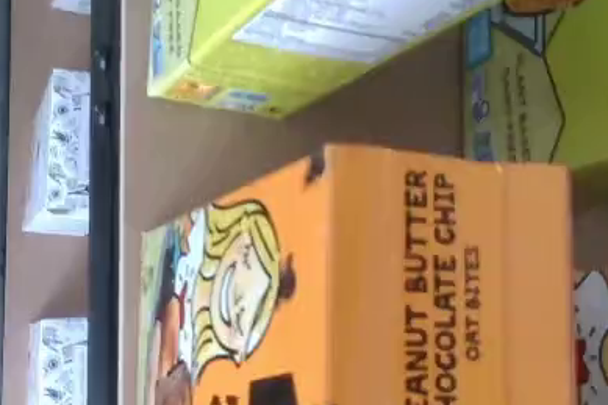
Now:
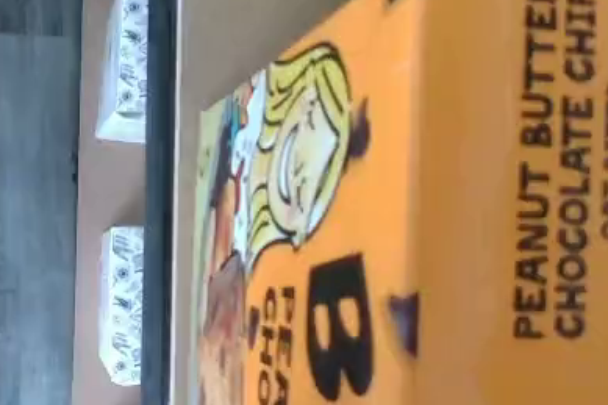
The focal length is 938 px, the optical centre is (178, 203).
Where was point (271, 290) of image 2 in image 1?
[216, 397]
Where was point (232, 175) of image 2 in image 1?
[176, 295]
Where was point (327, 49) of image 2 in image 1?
[258, 206]
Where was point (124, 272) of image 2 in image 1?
[54, 364]
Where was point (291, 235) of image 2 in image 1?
[233, 353]
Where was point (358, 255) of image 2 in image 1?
[290, 375]
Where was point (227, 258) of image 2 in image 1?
[173, 366]
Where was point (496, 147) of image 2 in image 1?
[387, 297]
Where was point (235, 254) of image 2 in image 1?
[181, 363]
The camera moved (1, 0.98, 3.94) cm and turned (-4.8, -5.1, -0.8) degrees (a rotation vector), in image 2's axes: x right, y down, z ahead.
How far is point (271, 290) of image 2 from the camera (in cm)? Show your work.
In image 1: (216, 397)
Lens distortion: small
Without the rotation = (216, 397) rotated by (4.8, 5.1, 0.8) degrees = (297, 318)
Disparity in y = 318 - 290 = 28 px
Pixels from centre = 318 - 203 = 115 px
Depth = (focal length * move down - pixels from centre * move ahead) / disparity = (938 * 0.98 - 115 * 3.94) / 28 = (919.24 - 453.1) / 28 = 466.14 / 28 = 16.6 cm
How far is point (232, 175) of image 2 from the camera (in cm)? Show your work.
In image 1: (176, 295)
Lens distortion: small
Without the rotation = (176, 295) rotated by (4.8, 5.1, 0.8) degrees = (259, 217)
Disparity in y = 217 - 175 = 42 px
Pixels from centre = 217 - 203 = 14 px
Depth = (focal length * move down - pixels from centre * move ahead) / disparity = (938 * 0.98 - 14 * 3.94) / 42 = (919.24 - 55.16) / 42 = 864.08 / 42 = 20.6 cm
